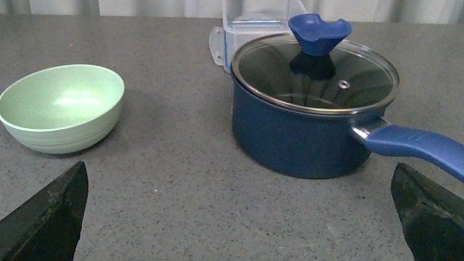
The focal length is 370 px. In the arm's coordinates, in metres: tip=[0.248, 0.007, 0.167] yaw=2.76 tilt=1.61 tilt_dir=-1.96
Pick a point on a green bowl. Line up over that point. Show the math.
Green bowl: at (59, 109)
Where the gripper would land: below the image
Error right in the image ≈ -0.188 m
Error up in the image ≈ 0.317 m
Image right, in the arm's axes = (cos(yaw), sin(yaw)) = (cos(2.76), sin(2.76)) = (-0.928, 0.372)
Image up, in the arm's axes = (-sin(yaw), cos(yaw)) = (-0.372, -0.928)
Move = error right · image right + error up · image up = -0.188 · (-0.928, 0.372) + 0.317 · (-0.372, -0.928) = (0.057, -0.364) m
Goal = tip + move = (0.248, 0.007) + (0.057, -0.364) = (0.305, -0.357) m
Distance to move = √(0.057² + (-0.364)²) = 0.368 m
Lined up before the move (within 0.02 m)? 0.368 ≥ 0.02, so no
